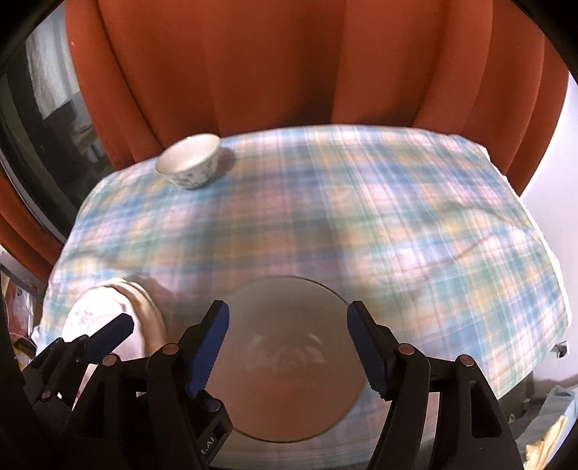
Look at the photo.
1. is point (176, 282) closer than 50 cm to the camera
Yes
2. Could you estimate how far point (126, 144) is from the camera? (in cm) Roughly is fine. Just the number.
43
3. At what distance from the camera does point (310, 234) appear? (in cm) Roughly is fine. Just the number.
31
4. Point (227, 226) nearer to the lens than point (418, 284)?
No
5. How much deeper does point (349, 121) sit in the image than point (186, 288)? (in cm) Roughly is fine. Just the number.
19
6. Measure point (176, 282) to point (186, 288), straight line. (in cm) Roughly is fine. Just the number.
2
